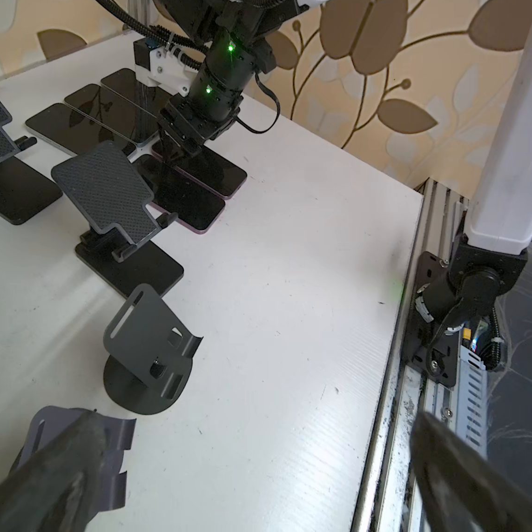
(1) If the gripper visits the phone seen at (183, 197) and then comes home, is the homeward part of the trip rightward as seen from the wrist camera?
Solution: yes
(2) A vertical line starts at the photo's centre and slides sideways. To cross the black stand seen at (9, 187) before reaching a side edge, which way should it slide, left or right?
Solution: left
